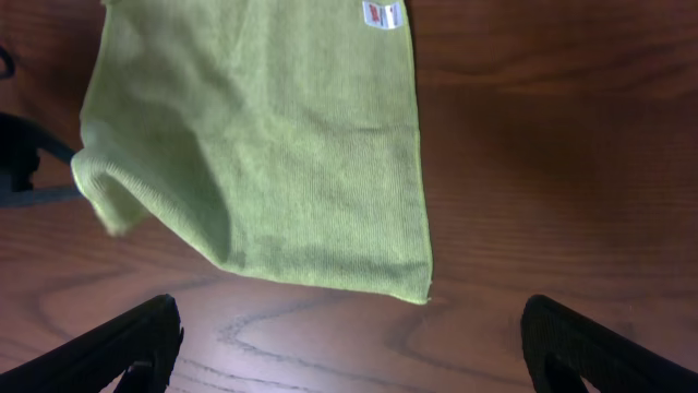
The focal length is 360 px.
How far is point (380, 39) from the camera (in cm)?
31.6
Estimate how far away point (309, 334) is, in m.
0.292
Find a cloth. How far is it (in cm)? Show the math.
Position in the image: (248, 116)
Opposite edges: (84, 104), (418, 157)
Size in pixels = √((418 − 84)² + (157 − 104)²) = 338 px
True size ≈ 32.2 cm
Distance from the camera = focal length × true size / size in pixels = 360 × 32.2 / 338 = 34.3 cm
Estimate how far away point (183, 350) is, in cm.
30.3
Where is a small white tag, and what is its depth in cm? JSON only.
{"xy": [376, 18], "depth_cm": 31.9}
